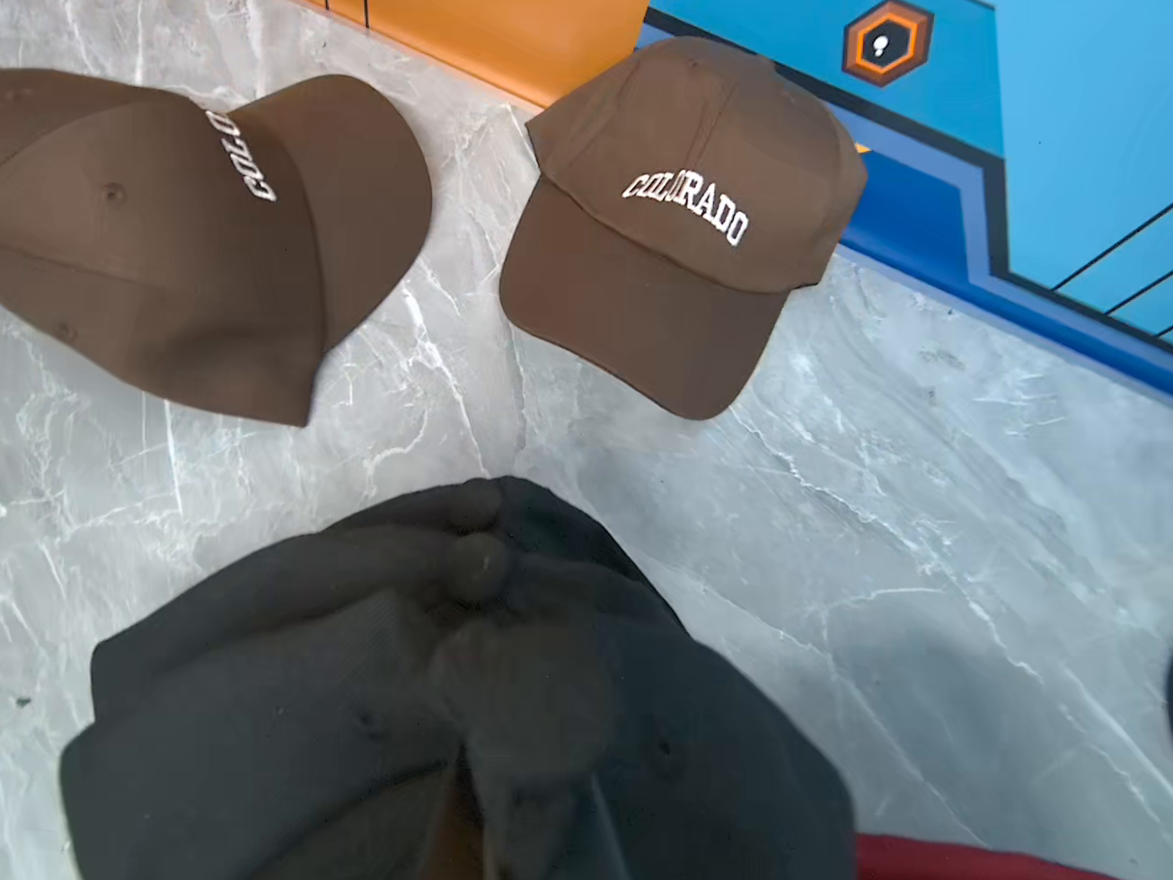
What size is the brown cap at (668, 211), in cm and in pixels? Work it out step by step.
Real size ~ 18.6 cm
Edge pixels: (586, 359), (755, 56)
Apparent size = sqrt((755 - 586)**2 + (359 - 56)**2) = 347 px
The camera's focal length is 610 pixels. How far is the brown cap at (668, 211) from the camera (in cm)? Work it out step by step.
Depth = focal length * real size / apparent size = 610 * 18.6 / 347 = 32.7 cm
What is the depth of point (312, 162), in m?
0.327
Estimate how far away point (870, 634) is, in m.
0.295
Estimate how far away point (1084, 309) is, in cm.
41.3
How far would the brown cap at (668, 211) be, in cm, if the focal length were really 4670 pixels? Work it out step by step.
Depth = focal length * real size / apparent size = 4670 * 18.6 / 347 = 250.3 cm
